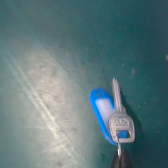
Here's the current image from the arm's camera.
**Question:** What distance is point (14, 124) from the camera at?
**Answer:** roughly 14.0 cm

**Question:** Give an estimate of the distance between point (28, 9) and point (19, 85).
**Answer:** roughly 6.9 cm

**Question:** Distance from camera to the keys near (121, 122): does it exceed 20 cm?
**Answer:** no

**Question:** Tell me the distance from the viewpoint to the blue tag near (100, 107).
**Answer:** roughly 11.9 cm

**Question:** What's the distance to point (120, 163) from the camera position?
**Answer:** roughly 7.5 cm

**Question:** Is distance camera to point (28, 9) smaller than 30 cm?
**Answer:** yes

